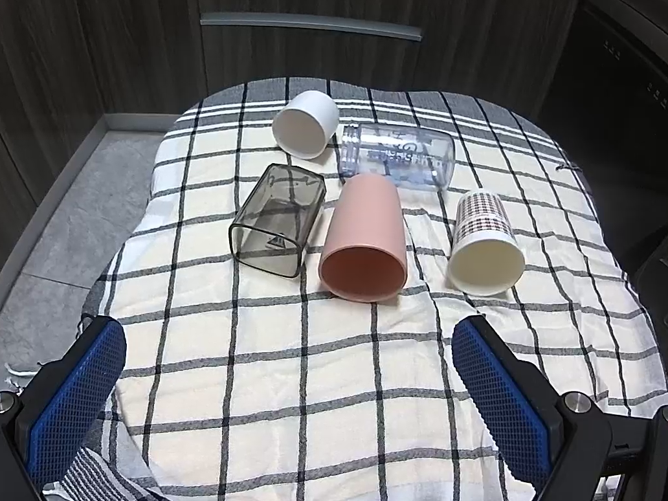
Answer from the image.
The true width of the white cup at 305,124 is 62 millimetres.
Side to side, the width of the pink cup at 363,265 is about 64 millimetres.
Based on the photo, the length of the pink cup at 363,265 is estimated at 118 millimetres.
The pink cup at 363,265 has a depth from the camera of 343 millimetres.
